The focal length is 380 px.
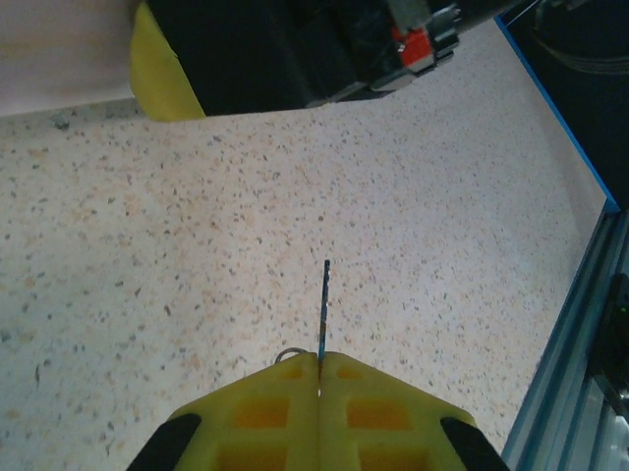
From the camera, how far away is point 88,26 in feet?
0.413

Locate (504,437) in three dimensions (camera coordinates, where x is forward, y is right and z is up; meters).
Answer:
(0.252, 0.127, -0.135)

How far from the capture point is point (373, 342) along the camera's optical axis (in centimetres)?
21.9

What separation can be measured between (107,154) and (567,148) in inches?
24.28

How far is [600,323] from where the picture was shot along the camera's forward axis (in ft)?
1.310

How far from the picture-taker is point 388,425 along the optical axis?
72 millimetres

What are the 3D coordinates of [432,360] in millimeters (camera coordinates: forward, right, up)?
(240, 75, -79)

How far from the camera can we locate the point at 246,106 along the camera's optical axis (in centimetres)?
11.0

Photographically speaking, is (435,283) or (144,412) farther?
(435,283)

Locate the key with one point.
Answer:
(325, 299)

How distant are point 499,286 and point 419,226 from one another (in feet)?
0.318

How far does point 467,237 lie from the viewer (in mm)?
316

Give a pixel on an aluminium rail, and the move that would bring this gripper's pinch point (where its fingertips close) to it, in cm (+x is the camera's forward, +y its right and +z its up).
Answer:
(590, 294), offset (32.1, 30.1, -3.1)

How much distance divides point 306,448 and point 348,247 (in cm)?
18.2

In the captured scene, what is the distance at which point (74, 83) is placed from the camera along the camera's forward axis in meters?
0.146

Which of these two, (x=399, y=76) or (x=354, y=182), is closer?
(x=399, y=76)

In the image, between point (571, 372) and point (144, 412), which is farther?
point (571, 372)

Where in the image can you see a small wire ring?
(285,352)

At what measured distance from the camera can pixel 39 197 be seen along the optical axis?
0.150 m

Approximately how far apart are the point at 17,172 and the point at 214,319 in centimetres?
9.8
